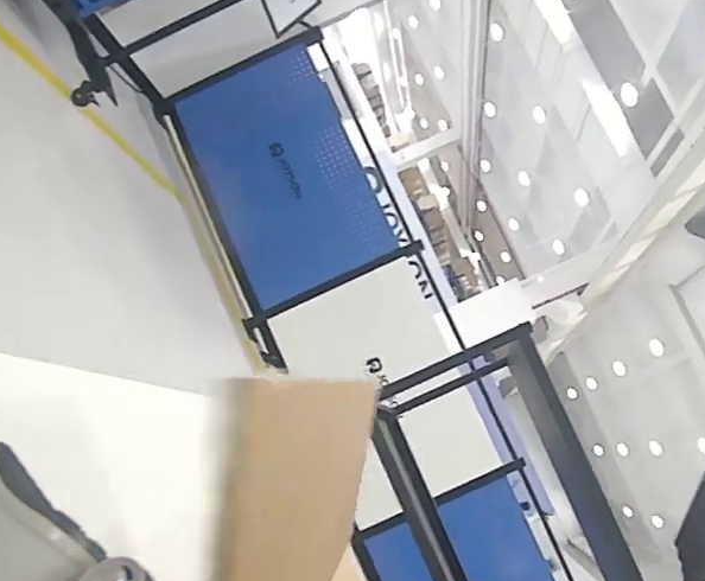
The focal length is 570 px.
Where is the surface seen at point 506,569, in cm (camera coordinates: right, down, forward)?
(83.5, 152.5, 284.7)

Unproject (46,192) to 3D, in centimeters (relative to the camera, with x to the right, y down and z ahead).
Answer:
(-98.7, -30.5, 208.0)

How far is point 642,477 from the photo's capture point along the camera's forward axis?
19.078 feet

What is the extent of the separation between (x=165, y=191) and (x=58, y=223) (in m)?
1.363

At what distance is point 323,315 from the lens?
3377 millimetres

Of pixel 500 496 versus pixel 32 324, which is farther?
pixel 500 496

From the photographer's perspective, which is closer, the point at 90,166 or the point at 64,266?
the point at 64,266

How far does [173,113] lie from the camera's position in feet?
12.541

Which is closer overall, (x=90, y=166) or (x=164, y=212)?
(x=90, y=166)

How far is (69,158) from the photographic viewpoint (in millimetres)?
2415

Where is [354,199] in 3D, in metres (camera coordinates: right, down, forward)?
(0.019, -0.511, 3.513)

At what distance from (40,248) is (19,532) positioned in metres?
1.976

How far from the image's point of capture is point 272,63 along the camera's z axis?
3.771 meters

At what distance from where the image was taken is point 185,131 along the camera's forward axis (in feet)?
12.394

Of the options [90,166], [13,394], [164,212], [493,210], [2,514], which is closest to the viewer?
[2,514]

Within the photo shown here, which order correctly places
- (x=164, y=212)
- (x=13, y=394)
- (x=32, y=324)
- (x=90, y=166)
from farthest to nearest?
1. (x=164, y=212)
2. (x=90, y=166)
3. (x=32, y=324)
4. (x=13, y=394)

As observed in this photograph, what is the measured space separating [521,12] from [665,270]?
2.665 metres

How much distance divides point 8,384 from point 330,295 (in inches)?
117.98

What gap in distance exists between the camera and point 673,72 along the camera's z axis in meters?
4.591

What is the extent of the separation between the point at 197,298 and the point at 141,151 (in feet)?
2.810

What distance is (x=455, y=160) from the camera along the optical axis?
6510mm

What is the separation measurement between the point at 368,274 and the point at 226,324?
0.837 meters

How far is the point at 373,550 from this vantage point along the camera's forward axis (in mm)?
2967
